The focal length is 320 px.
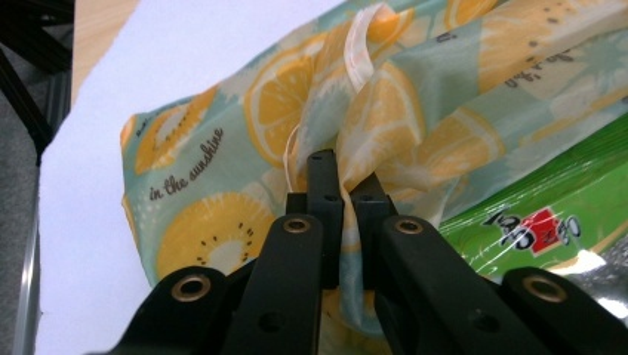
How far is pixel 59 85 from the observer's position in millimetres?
1060

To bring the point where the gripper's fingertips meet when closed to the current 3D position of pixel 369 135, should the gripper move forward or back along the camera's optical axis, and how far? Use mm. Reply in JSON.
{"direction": "back", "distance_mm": 29}

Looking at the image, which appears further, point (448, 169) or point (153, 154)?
point (153, 154)

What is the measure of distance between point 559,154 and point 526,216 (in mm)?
24

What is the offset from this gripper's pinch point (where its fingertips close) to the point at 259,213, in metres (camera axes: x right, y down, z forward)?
(-0.029, 0.011, 0.001)

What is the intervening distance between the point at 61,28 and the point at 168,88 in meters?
1.36

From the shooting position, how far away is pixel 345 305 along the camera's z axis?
0.08 meters

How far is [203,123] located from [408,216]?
3.06 inches

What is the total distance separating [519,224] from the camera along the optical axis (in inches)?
3.86

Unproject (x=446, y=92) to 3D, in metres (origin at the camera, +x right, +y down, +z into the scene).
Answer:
(0.032, -0.021, 0.078)

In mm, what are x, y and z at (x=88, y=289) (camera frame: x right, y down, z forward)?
(-97, 48, 137)

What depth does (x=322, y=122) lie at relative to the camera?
0.09 m

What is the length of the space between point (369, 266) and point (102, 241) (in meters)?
0.13

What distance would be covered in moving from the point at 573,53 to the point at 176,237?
12.7cm

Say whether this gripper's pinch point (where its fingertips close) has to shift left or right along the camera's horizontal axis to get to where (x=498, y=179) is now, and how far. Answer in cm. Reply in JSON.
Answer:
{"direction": "right", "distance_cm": 4.3}

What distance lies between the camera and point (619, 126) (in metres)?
0.09

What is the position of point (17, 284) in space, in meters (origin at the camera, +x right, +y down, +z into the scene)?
(-0.784, 0.282, 0.843)

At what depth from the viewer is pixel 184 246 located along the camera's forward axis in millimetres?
111

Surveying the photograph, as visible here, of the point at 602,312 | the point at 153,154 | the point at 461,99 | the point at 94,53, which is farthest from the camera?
the point at 94,53

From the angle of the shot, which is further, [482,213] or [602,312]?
[482,213]

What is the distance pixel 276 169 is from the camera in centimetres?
10.6

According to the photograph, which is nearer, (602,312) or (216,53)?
(602,312)

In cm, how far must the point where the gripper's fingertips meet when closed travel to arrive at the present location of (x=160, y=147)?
7.1

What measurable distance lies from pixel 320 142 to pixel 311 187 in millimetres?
19

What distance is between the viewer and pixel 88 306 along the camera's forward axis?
135 millimetres

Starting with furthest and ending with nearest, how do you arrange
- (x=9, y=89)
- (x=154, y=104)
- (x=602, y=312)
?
(x=9, y=89) → (x=154, y=104) → (x=602, y=312)

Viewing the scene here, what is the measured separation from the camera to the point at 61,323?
0.13 metres
